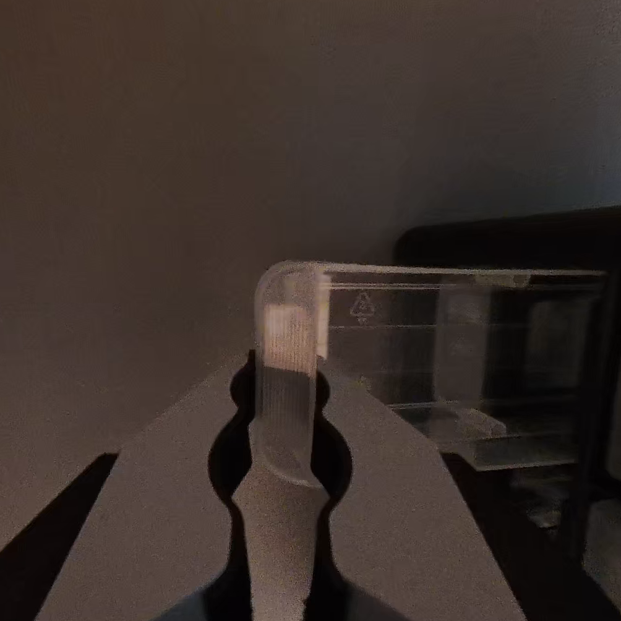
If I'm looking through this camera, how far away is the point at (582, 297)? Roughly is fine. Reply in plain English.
Roughly 16 cm from the viewpoint.
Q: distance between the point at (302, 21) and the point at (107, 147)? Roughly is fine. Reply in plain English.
About 9 cm apart.
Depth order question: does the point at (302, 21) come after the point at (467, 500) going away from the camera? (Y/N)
Y
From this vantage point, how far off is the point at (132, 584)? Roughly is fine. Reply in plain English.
Somewhere near 6 cm.
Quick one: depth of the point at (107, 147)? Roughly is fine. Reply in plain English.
Its depth is about 20 cm.
